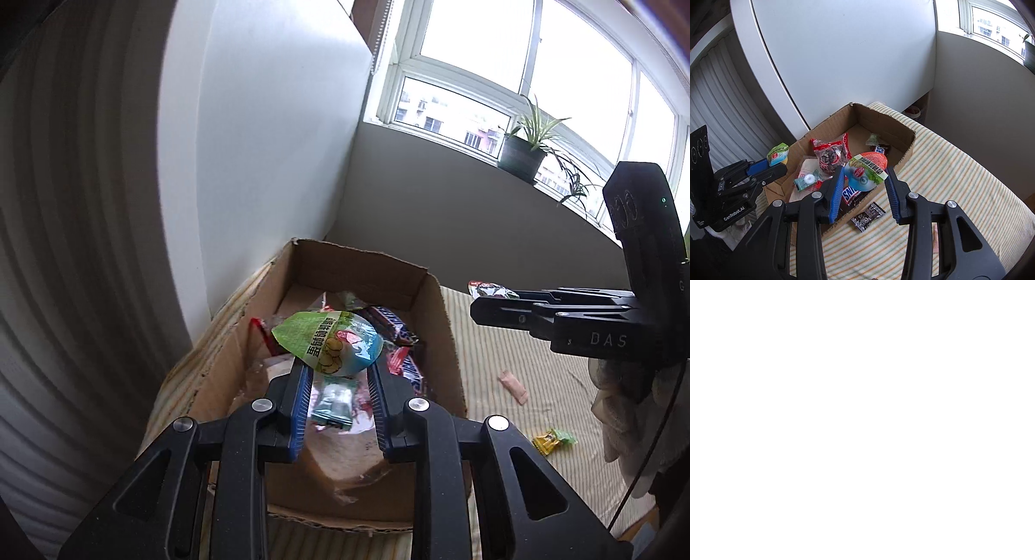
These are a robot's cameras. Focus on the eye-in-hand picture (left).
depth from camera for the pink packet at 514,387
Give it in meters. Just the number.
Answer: 0.245
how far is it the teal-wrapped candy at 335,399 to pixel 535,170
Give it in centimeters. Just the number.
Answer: 82.4
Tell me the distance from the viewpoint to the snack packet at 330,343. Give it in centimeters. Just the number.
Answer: 11.0
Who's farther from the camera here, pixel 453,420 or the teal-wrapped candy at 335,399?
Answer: teal-wrapped candy at 335,399
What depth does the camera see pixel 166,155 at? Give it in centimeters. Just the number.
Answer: 10.9
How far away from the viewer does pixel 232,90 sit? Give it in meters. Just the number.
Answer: 0.143
